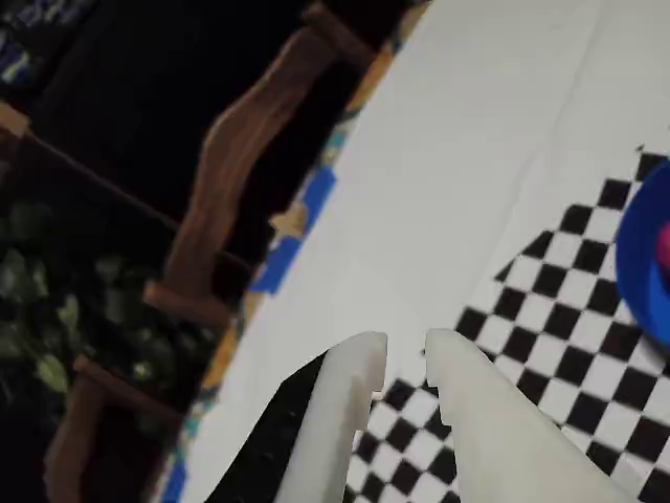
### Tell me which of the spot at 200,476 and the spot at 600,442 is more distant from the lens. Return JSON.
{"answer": "spot at 200,476"}

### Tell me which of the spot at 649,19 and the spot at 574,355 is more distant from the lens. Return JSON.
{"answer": "spot at 649,19"}

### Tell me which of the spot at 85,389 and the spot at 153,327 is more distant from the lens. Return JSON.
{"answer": "spot at 153,327"}

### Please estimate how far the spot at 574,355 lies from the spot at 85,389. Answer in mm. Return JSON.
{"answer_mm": 733}

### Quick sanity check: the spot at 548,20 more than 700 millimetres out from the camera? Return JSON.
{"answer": false}

